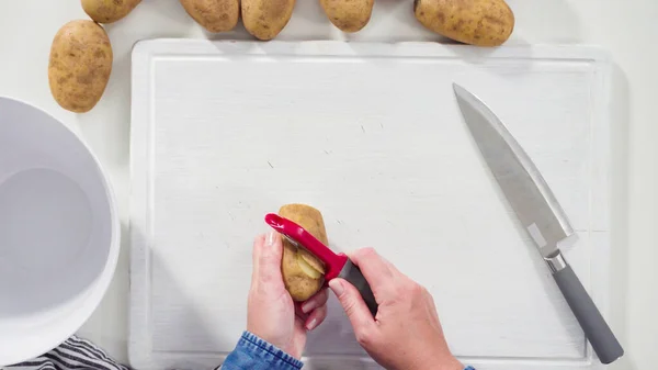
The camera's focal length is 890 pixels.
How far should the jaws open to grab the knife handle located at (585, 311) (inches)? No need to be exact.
1 in
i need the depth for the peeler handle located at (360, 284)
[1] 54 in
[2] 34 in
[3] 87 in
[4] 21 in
[2]
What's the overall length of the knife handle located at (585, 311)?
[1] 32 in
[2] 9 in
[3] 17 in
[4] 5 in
[4]
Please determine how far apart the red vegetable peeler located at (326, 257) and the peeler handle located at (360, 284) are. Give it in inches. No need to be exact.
2 in
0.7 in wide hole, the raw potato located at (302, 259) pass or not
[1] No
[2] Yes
[1]
